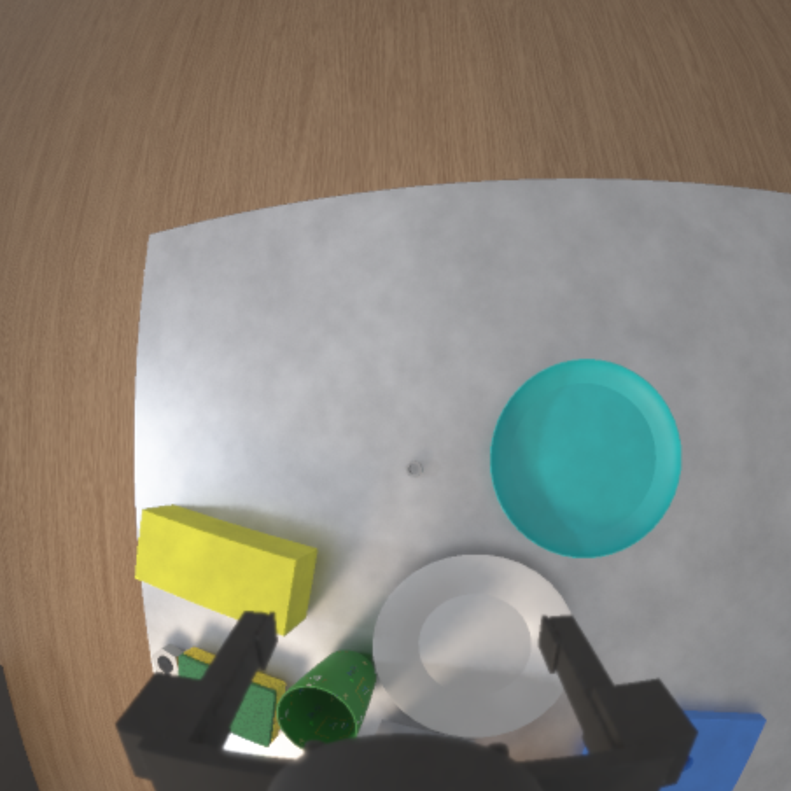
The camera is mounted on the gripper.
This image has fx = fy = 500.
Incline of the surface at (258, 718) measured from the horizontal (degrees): 0 deg
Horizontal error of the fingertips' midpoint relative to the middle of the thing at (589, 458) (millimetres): 119 mm
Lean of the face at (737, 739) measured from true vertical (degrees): 90 deg
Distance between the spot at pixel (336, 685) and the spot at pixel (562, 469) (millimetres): 246 mm
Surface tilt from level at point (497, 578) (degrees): 21 deg
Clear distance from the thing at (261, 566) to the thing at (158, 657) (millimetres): 83 mm
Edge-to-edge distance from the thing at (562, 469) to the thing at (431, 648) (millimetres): 19 mm
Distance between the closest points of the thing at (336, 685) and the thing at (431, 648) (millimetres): 6 mm
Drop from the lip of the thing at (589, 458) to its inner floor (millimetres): 17 mm
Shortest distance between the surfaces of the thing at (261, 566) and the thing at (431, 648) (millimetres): 66 mm
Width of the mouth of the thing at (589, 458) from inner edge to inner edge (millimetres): 157 mm
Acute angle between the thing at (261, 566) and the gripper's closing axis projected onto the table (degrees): 11 deg
